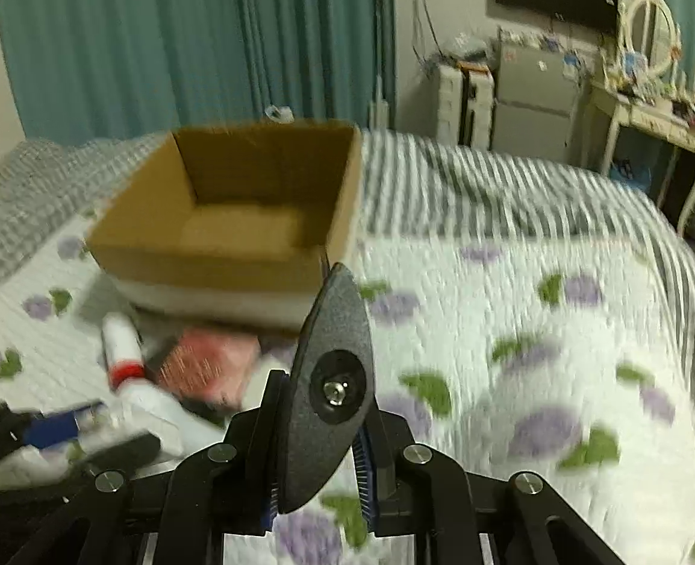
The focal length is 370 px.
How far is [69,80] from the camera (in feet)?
2.922

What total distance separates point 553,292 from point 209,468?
353 mm

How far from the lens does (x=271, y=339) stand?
1.081 feet

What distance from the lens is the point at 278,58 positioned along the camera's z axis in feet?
6.640

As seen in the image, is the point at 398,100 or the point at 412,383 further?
the point at 398,100

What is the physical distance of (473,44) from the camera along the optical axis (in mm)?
1445

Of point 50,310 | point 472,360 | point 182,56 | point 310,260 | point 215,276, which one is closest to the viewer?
point 310,260

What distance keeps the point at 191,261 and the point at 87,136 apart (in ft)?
4.206

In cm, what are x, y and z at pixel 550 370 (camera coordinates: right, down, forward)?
(14.7, 6.2, 23.4)

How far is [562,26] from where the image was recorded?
142.1 centimetres

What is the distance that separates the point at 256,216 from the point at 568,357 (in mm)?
363

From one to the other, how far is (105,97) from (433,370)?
4.885 feet

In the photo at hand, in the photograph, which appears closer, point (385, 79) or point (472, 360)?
point (472, 360)

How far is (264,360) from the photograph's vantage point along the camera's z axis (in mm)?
303

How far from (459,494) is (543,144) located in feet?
6.447

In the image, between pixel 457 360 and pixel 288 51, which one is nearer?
pixel 457 360

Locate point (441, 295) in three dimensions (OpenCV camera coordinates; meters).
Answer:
(0.090, 0.012, 0.350)

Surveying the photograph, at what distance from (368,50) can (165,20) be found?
1186mm

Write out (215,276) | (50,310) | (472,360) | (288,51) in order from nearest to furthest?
1. (215,276)
2. (472,360)
3. (50,310)
4. (288,51)

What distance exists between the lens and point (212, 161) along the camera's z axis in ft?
1.320

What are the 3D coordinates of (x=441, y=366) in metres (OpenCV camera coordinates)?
(0.077, 0.068, 0.289)

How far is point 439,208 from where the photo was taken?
445mm

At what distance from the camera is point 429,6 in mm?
1603
